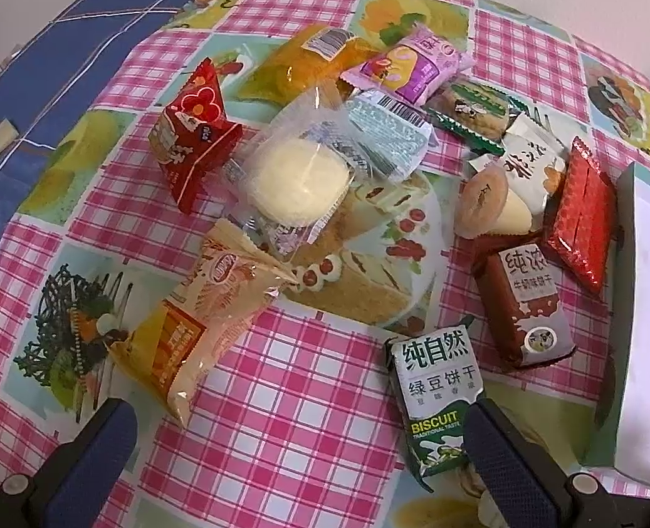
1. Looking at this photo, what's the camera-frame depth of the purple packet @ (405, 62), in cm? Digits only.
23.9
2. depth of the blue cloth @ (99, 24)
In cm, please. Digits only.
34.9
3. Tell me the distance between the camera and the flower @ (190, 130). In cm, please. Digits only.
19.2
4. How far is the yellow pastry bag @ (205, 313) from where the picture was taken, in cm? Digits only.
15.7
